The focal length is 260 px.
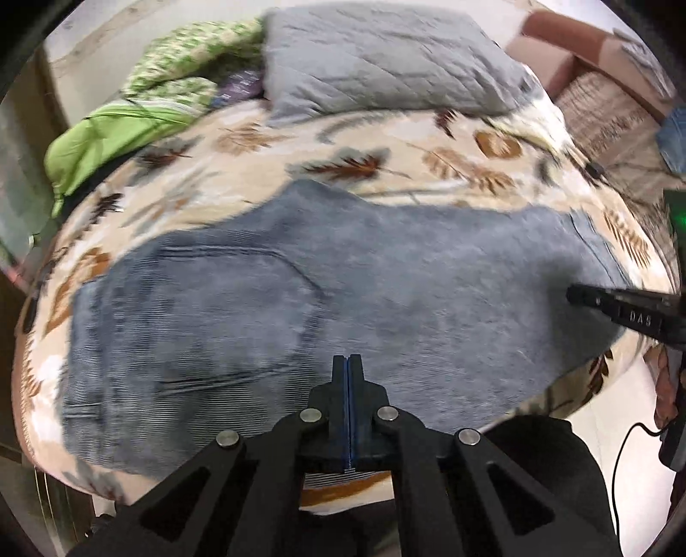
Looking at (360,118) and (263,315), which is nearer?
(263,315)

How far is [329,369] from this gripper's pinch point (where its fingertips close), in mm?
37

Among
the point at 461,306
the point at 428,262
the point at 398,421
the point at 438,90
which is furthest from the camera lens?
the point at 438,90

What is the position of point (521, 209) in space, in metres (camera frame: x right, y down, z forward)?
(0.210, -0.100, 0.244)

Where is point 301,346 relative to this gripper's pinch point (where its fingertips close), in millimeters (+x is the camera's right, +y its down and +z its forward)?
(-27, 0, 39)

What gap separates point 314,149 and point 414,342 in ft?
1.07

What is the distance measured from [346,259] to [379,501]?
0.19 metres

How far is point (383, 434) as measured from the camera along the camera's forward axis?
0.239ft

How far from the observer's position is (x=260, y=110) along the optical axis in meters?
0.47

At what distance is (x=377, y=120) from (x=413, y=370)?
18.13 inches

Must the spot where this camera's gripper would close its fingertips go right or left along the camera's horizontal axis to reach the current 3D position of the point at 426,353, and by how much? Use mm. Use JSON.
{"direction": "right", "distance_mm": 57}

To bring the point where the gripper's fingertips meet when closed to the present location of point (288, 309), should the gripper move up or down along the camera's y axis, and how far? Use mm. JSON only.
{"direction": "up", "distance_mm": 25}

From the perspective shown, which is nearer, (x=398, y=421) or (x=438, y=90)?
(x=398, y=421)

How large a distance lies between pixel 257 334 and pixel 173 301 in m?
0.07

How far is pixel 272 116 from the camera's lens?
43.4 cm

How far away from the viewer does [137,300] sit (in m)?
0.16

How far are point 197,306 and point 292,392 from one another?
8.8 centimetres

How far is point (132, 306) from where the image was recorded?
155mm

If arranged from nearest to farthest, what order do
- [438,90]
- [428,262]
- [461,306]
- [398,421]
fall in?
[398,421] < [461,306] < [428,262] < [438,90]

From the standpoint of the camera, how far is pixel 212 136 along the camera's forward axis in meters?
0.42

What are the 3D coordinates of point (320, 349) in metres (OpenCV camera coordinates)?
(-0.014, 0.036, 0.170)

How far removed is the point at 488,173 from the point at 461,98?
0.27 meters

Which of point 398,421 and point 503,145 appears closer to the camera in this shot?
point 398,421

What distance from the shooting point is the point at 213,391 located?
0.14m

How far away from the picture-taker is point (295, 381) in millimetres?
157

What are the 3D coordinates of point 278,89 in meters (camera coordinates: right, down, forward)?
(-0.123, -0.403, 0.389)

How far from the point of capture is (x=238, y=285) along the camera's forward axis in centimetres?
18.1
